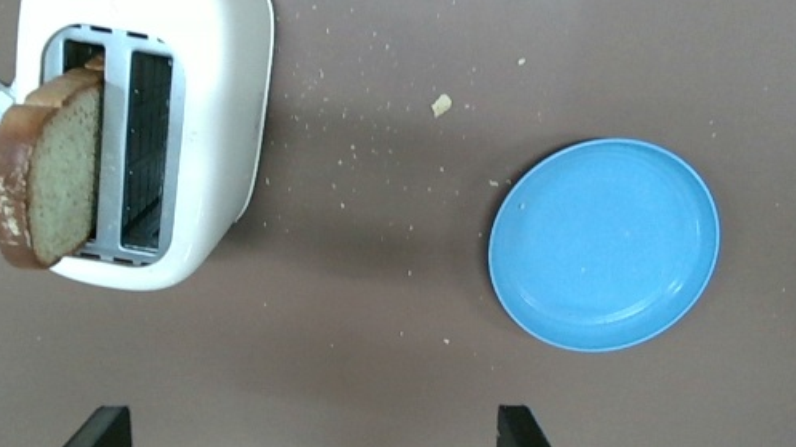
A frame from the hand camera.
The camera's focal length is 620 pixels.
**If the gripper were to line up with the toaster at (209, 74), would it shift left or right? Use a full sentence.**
The lateral correction needed for the toaster at (209, 74) is to the left.

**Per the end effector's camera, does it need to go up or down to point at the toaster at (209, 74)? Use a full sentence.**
Pointing the TCP at the toaster at (209, 74) means moving it in the image up.

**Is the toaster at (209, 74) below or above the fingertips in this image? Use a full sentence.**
In the image, the toaster at (209, 74) is above the fingertips.

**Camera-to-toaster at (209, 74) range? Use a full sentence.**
The estimated depth of the toaster at (209, 74) from the camera is 36.8 cm.

